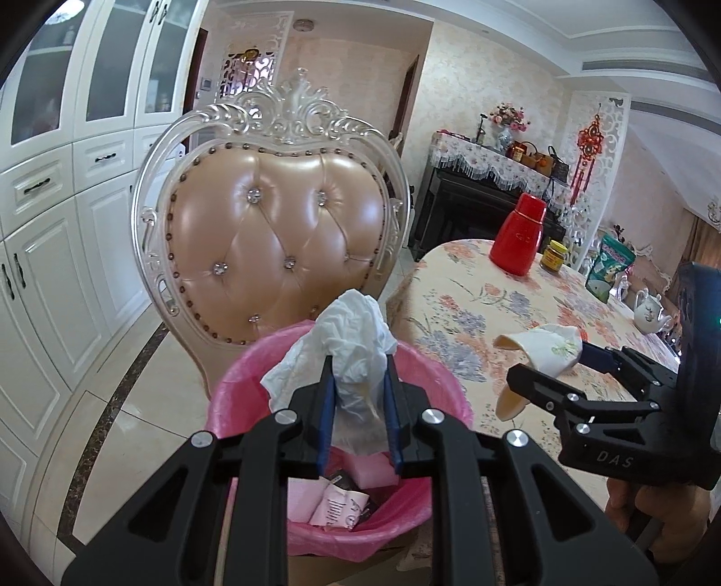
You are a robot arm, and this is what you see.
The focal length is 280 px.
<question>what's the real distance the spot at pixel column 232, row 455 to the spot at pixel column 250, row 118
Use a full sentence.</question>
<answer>The vector from the spot at pixel column 232, row 455 to the spot at pixel column 250, row 118 has a length of 0.483 meters.</answer>
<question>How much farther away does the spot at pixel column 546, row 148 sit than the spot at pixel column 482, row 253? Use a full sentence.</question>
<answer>Relative to the camera, the spot at pixel column 546, row 148 is deeper than the spot at pixel column 482, row 253 by 1.442 meters.</answer>
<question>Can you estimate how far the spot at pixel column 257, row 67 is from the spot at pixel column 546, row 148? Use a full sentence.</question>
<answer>The direct distance between the spot at pixel column 546, row 148 and the spot at pixel column 257, row 67 works out to 3.335 meters.</answer>
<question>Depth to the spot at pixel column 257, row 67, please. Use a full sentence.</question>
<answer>The distance from the camera to the spot at pixel column 257, row 67 is 2.147 meters.</answer>
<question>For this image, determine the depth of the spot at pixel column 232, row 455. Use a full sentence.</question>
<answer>The camera sees the spot at pixel column 232, row 455 at a depth of 0.067 meters.</answer>
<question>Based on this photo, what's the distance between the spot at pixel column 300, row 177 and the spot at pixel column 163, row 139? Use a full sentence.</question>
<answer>The real-world distance between the spot at pixel column 300, row 177 and the spot at pixel column 163, row 139 is approximately 0.241 meters.</answer>
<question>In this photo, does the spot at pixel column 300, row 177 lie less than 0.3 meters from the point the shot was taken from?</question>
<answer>nope</answer>
